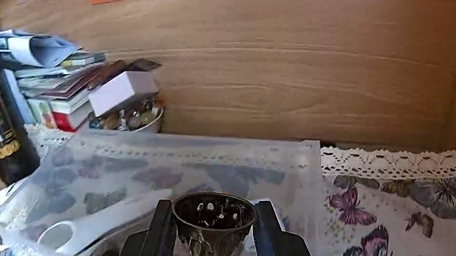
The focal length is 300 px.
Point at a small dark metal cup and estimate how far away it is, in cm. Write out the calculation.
Position in the image: (213, 222)
Opposite edges: (187, 246), (230, 195)
Apparent size = √((230 - 187)² + (246 - 195)²) = 67 px
Real size ≈ 2.6 cm
Depth = focal length × real size / apparent size = 300 × 2.6 / 67 = 11.6 cm
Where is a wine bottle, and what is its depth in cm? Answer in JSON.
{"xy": [16, 159], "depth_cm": 34.6}
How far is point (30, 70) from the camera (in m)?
0.35
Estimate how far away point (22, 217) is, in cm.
28.8
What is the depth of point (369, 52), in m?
0.32
